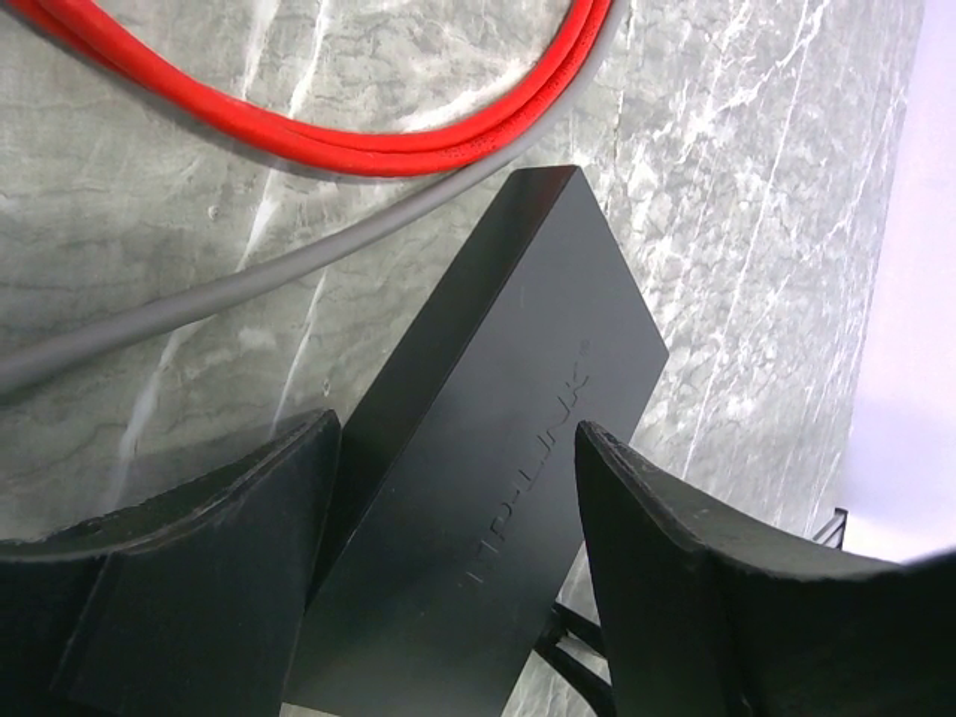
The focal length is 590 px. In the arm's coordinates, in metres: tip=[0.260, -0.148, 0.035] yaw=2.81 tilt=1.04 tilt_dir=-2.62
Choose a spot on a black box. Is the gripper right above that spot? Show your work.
Black box: pixel (450, 551)
Where the gripper would land: (449, 430)
Offset right in the picture: about 0.002 m
Offset up in the picture: about -0.035 m
Picture right, in the arm's axes = (cos(yaw), sin(yaw)) = (cos(2.81), sin(2.81)) = (-0.946, 0.326)
Picture up, in the arm's axes = (-sin(yaw), cos(yaw)) = (-0.326, -0.946)
Move = offset right * picture right + offset up * picture up = 0.002 * (-0.946, 0.326) + (-0.035) * (-0.326, -0.946) = (0.010, 0.034) m
Target = tip + move = (0.260, -0.148) + (0.010, 0.034) = (0.270, -0.114) m
Length of the move = sqrt(0.010^2 + 0.034^2) = 0.035 m
Lined up (within 0.02 m)? 0.035 >= 0.02, so no
